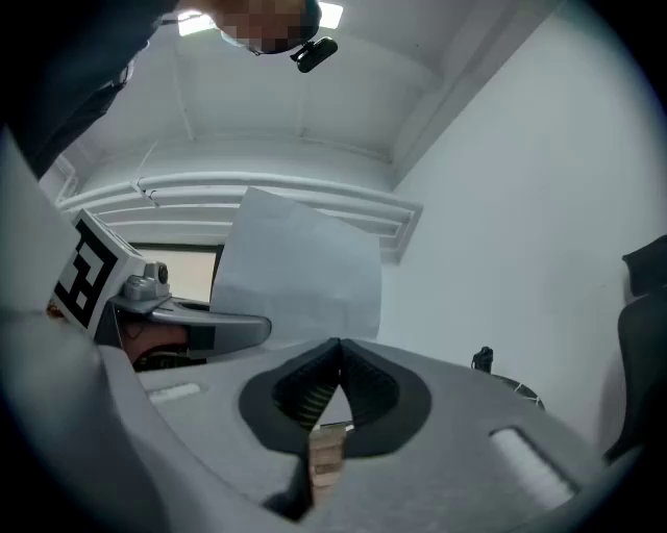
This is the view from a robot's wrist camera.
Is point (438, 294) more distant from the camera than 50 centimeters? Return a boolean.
true
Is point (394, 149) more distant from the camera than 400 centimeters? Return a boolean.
false
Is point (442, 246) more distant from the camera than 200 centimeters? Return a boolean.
false
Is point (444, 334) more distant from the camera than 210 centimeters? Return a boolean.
false
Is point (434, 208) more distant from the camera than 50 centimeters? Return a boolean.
true
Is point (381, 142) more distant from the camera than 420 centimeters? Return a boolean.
false
